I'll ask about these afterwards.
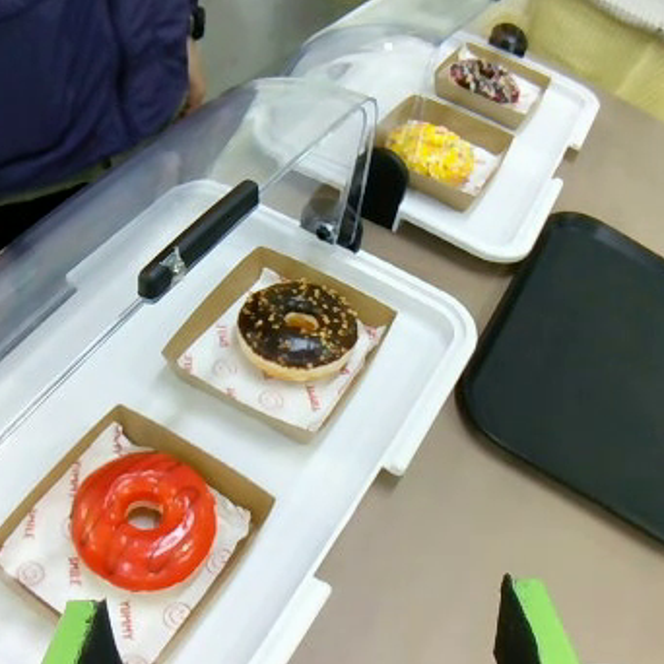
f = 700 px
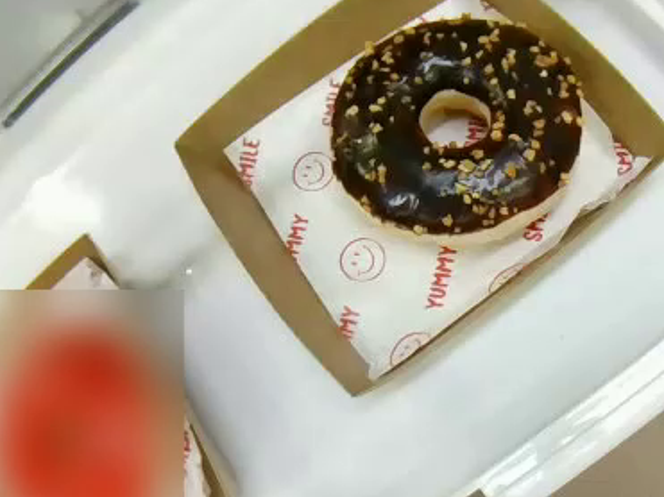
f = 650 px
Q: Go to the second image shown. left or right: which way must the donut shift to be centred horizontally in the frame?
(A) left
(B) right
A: A
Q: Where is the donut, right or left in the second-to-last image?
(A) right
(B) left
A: B
